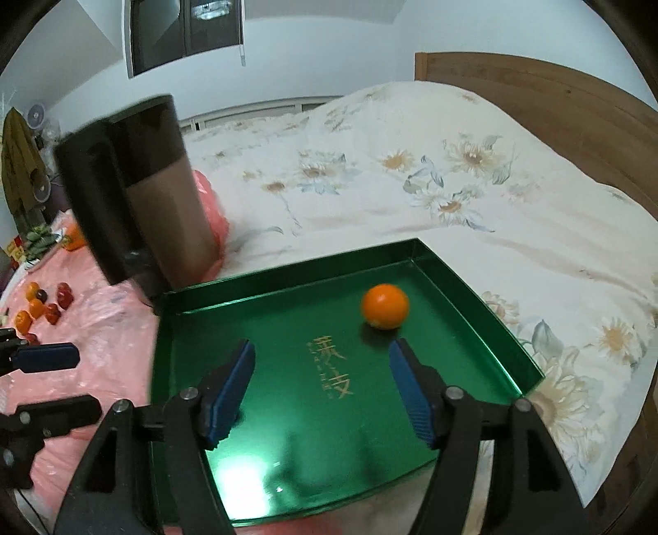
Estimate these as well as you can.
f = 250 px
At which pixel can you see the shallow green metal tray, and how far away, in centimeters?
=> (454, 324), 22.6cm
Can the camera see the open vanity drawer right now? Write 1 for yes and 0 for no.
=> 0
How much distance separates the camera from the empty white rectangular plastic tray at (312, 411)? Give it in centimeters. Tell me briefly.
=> I don't see an empty white rectangular plastic tray.
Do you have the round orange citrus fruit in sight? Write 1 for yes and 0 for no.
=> 1
